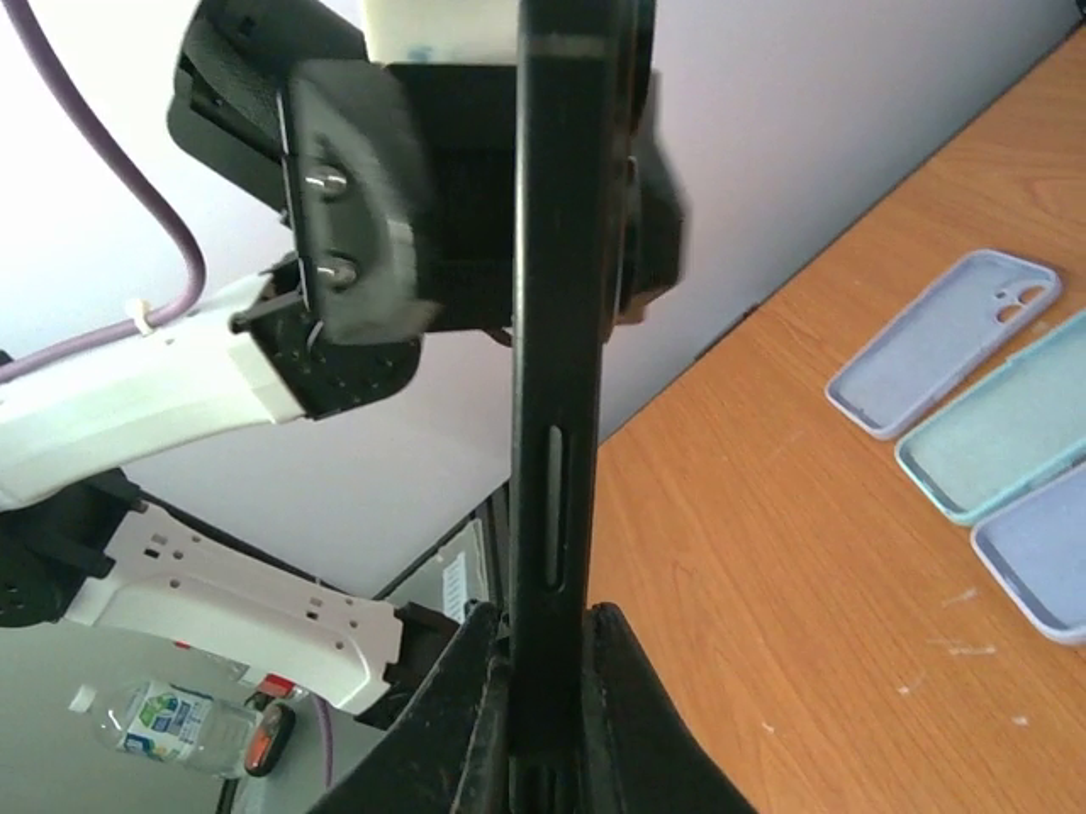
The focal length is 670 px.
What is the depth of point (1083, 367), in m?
0.38
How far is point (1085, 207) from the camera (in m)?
0.45
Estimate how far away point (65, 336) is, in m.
0.65
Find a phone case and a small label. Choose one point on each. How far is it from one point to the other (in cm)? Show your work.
Phone case: pixel (990, 295), depth: about 45.4 cm
Small label: pixel (453, 577), depth: about 75.9 cm
Gap in the image plane: about 49.3 cm
Depth gap = 75.9 - 45.4 = 30.5 cm
Total distance = sqrt(gap in the image plane^2 + depth gap^2) = sqrt(49.3^2 + 30.5^2) = 58.0 cm
